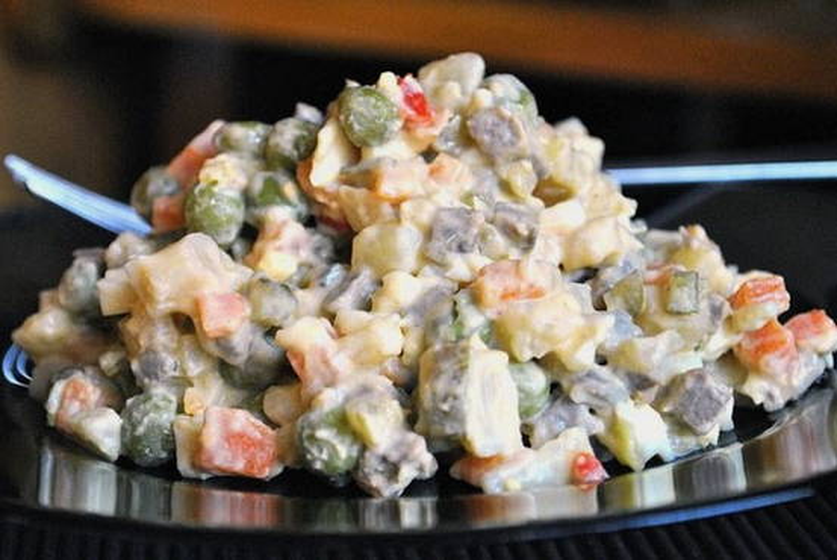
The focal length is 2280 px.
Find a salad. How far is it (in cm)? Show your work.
Position in the image: (406, 301)
Endpoints: (43, 301), (830, 320)
Span in pixels = √((830 − 43)² + (320 − 301)²) = 787 px
True span ≈ 9.4 cm
Distance = focal length × true span / span in pixels = 2280 × 9.4 / 787 = 27.2 cm
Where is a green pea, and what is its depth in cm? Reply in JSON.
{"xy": [149, 427], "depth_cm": 26.3}
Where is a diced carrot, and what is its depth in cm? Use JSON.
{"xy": [236, 444], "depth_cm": 25.8}
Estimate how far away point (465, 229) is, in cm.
26.9
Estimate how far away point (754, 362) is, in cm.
27.8
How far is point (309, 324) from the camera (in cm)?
26.3
